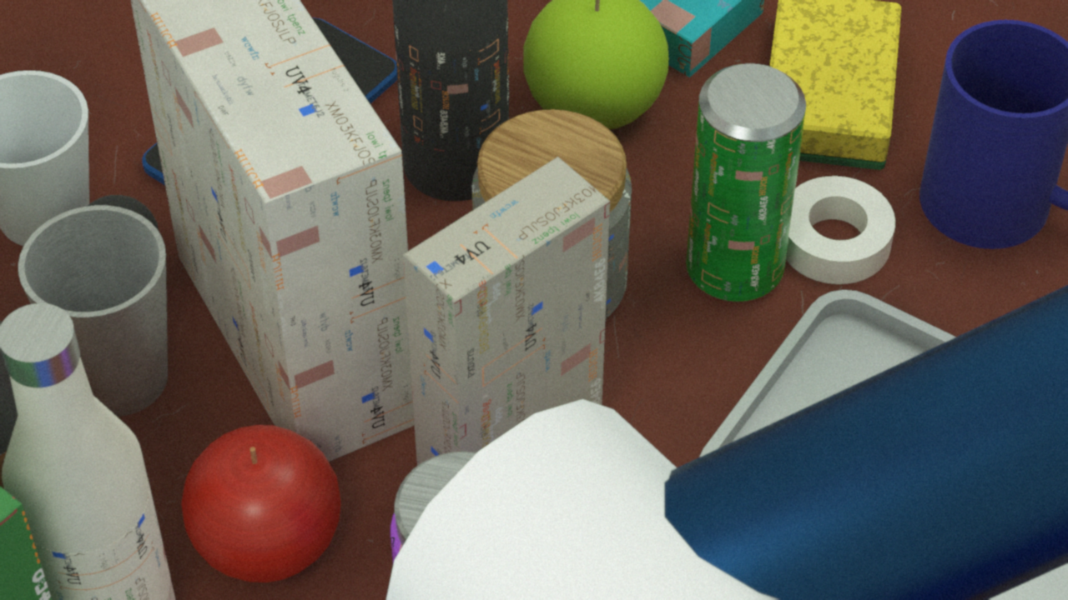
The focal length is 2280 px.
what's the real distance the bottle near (77, 470) to the surface at (894, 324)
Answer: 17.9 in
what's the real distance the cup near (103, 277) to the box near (508, 312)
Answer: 9.8 in
what's the real distance the surface at (545, 310) to the surface at (755, 257)
Answer: 6.9 in
what's the real distance the surface at (578, 198) to the surface at (334, 338)
Answer: 5.6 in
what's the real distance the surface at (504, 92) to the surface at (828, 192)
Answer: 7.3 in
I'd like to know how much farther the cup near (103, 277) is than the bottle near (77, 470) from where the camera is.
Answer: 8.4 in
Estimate the camera's range to the box near (508, 312).
Answer: 40.5 in
Check whether the distance from the camera to the surface at (545, 310) exceeds 60 in.
Answer: No
